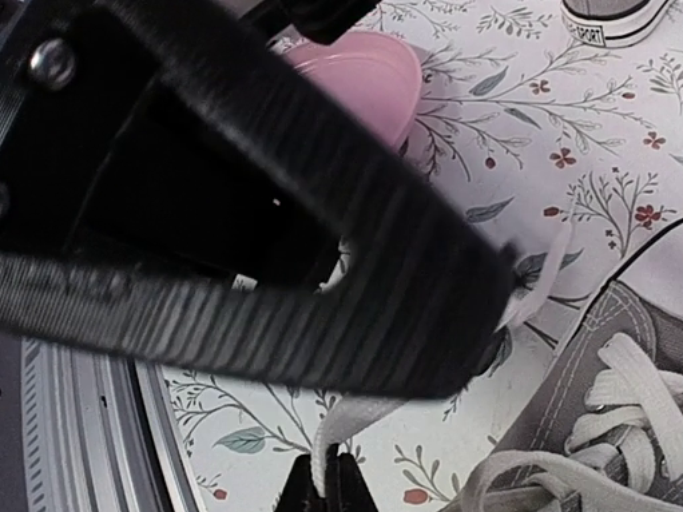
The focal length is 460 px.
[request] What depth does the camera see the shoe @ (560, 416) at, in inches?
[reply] 5.0 inches
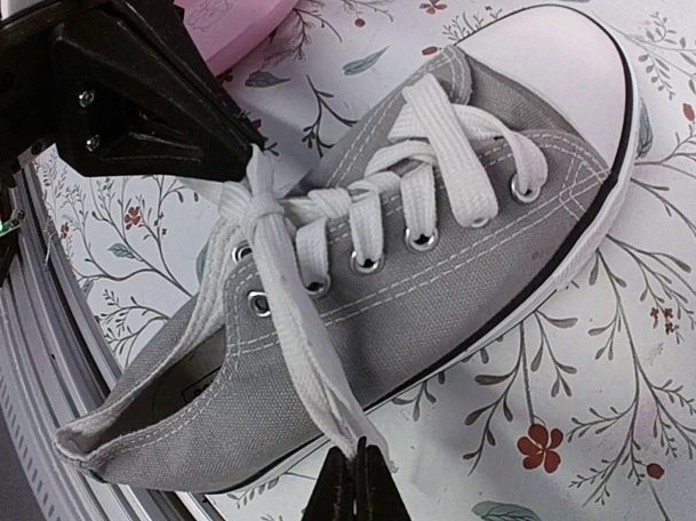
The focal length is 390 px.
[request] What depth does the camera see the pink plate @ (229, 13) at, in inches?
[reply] 9.1 inches
